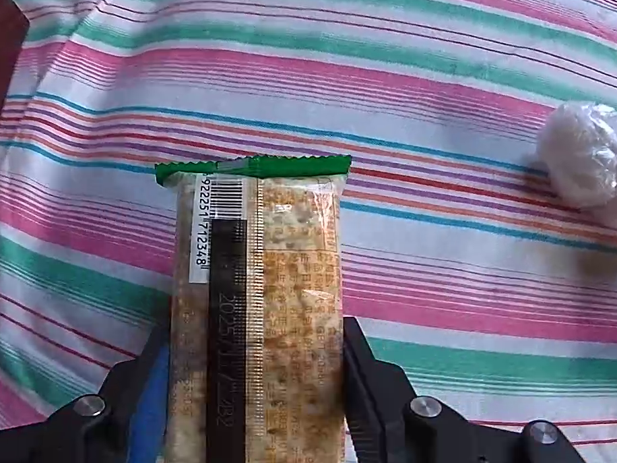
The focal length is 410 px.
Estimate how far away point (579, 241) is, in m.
0.13
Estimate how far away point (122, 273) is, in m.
0.15
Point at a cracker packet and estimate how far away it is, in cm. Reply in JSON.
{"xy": [255, 392], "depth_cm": 9.6}
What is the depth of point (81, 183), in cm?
17.6
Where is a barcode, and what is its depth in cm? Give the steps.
Pixel: (229, 194)
Edge pixels: (227, 176), (227, 219)
Size in pixels = 219 − 176 = 43 px
Actual size ≈ 1.2 cm
Depth = focal length × actual size / size in pixels = 410 × 1.2 / 43 = 11.4 cm
